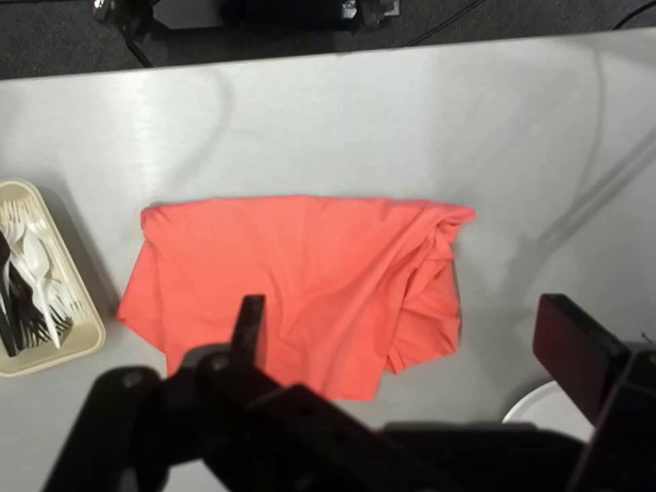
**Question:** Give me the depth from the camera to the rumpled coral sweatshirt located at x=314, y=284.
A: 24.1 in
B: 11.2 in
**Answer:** A

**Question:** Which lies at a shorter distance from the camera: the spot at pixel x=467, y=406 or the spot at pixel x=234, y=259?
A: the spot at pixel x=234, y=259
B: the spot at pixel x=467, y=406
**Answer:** A

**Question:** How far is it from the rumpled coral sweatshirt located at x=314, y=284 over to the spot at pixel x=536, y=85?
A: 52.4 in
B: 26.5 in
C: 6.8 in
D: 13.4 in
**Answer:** D

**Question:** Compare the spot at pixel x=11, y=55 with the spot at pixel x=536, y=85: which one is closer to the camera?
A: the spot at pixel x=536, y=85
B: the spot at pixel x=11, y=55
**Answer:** A

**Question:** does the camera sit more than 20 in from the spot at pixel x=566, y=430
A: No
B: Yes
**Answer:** B

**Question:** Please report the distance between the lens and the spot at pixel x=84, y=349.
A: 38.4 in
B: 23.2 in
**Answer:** B

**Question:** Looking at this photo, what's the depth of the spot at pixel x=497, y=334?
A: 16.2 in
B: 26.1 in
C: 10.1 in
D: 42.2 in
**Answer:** B

